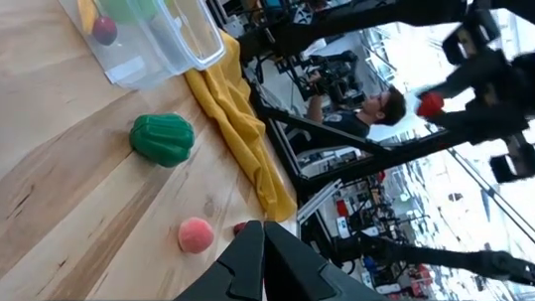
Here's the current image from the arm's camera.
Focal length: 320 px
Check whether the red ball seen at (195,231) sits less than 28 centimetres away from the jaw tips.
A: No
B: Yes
B
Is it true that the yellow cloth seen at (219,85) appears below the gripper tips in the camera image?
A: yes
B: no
B
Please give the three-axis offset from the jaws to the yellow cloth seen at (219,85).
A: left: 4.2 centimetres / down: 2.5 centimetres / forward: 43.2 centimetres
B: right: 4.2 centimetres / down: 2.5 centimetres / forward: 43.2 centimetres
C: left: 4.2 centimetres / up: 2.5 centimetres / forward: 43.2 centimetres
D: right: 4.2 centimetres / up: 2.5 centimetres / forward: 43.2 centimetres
C
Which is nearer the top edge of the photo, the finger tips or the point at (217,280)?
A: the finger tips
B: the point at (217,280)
A
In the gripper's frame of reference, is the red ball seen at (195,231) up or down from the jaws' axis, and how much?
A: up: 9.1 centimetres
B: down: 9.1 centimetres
B
